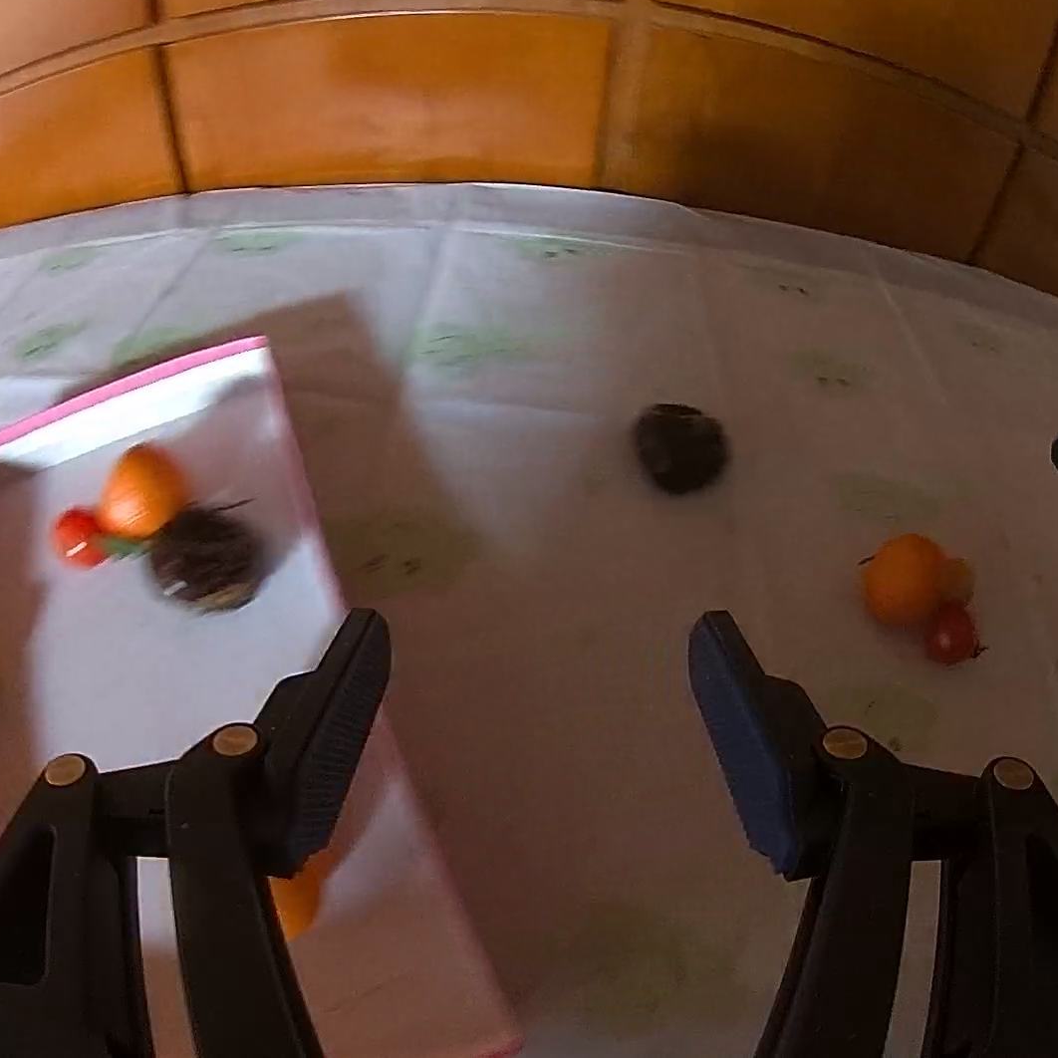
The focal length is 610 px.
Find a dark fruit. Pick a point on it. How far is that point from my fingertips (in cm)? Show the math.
Where the fingertips would meet: at (536, 616), depth ≈ 13.1 cm
Dark fruit: at (682, 448), depth ≈ 25.4 cm
Ahead = object depth - fingertip depth = 25.4 - 13.1 = 12.3 cm
Right of the fingertips ≈ 6.2 cm
Down from the fingertips ≈ -3.8 cm
Straight-line distance = √(ahead² + right² + down²) = √(12.3² + 6.2² + (-3.8)²) = 14.3 cm
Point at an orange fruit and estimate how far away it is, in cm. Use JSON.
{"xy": [904, 579], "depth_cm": 21.1}
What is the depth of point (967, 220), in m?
0.449
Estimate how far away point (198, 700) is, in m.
0.181
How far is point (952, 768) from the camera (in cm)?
18.2
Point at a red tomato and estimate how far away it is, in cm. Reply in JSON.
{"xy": [74, 534], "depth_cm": 19.6}
